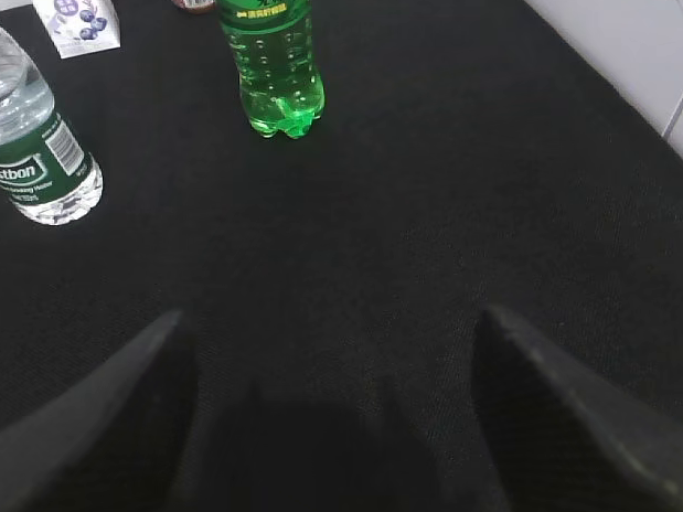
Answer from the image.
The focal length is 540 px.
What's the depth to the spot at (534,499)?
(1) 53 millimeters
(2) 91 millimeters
2
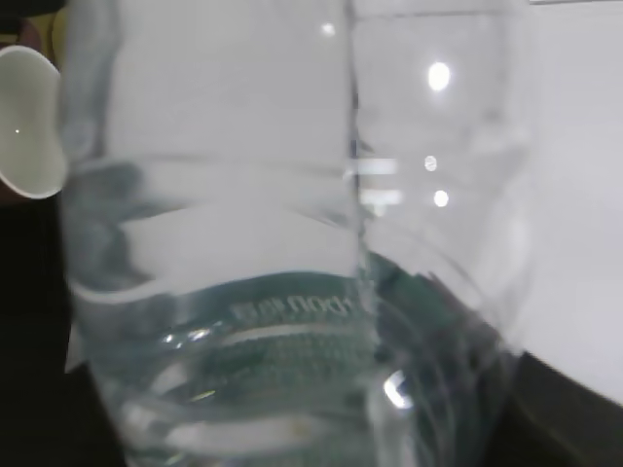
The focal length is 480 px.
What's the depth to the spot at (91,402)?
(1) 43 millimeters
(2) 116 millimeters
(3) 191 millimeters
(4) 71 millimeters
4
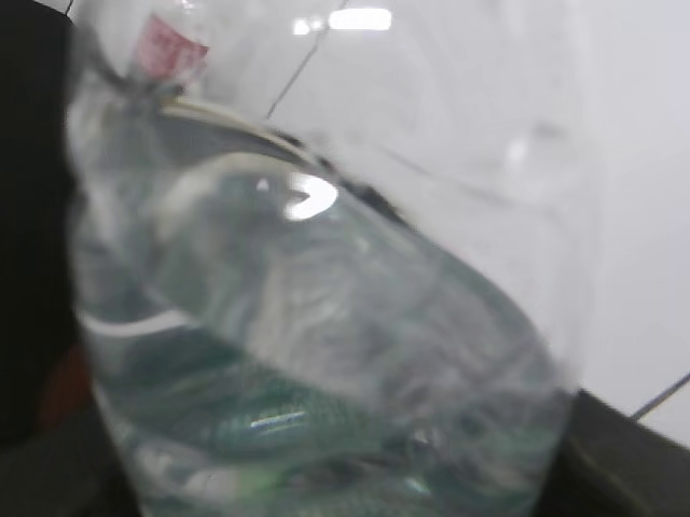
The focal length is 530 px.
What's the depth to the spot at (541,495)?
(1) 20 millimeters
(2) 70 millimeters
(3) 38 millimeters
2
